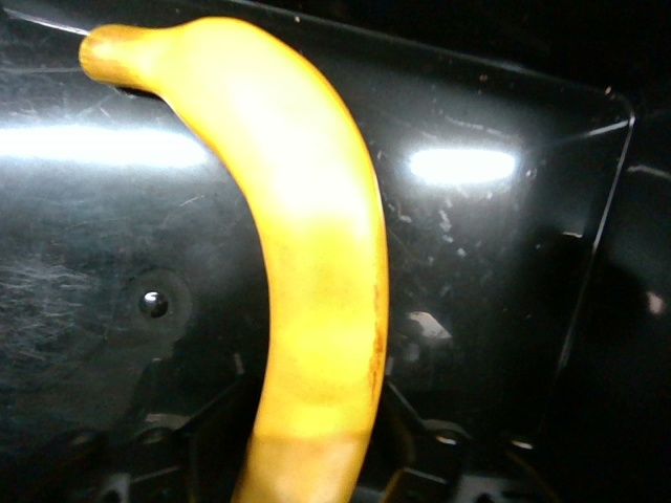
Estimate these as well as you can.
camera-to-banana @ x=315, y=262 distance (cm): 10.2
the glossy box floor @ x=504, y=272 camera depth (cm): 14.3
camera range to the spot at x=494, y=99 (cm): 13.7
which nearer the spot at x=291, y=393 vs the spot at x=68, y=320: spot at x=291, y=393
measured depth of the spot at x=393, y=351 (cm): 14.5
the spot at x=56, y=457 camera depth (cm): 14.9
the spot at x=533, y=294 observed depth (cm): 14.4
